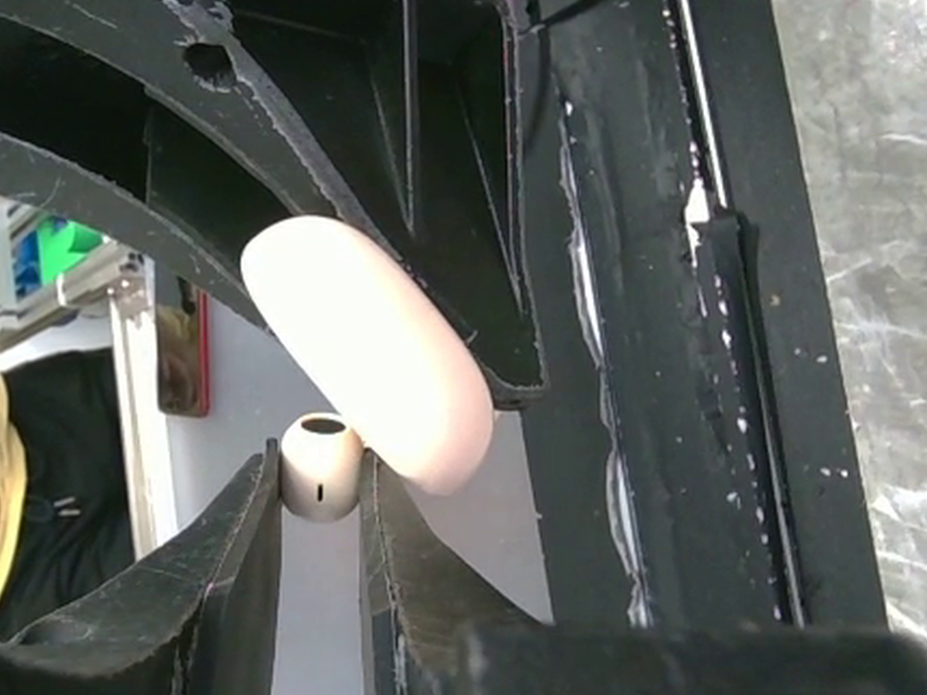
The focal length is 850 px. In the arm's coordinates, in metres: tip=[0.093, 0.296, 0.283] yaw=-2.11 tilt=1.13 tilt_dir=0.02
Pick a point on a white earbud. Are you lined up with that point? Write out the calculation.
White earbud: pixel (323, 450)
Going straight down, the gripper lands at: (862, 414)
Gap right in the image ~ 0.009 m (measured in the arm's xy plane; from this camera angle, the point appears left of the landing spot)
Gap up in the image ~ 0.005 m (measured in the arm's xy plane; from this camera angle, the point appears below the landing spot)
Image right, in the arm's axes = (cos(yaw), sin(yaw)) = (cos(-2.11), sin(-2.11)) = (-0.513, -0.858)
Image up, in the arm's axes = (-sin(yaw), cos(yaw)) = (0.858, -0.513)
Move = gap right * image right + gap up * image up = 0.009 * (-0.513, -0.858) + 0.005 * (0.858, -0.513) = (0.000, -0.010) m
New position = tip + move = (0.093, 0.296) + (0.000, -0.010) = (0.093, 0.286) m
Length of the move = sqrt(0.000**2 + (-0.010)**2) = 0.010 m
Lined up (within 0.02 m)? 0.010 < 0.02, so yes
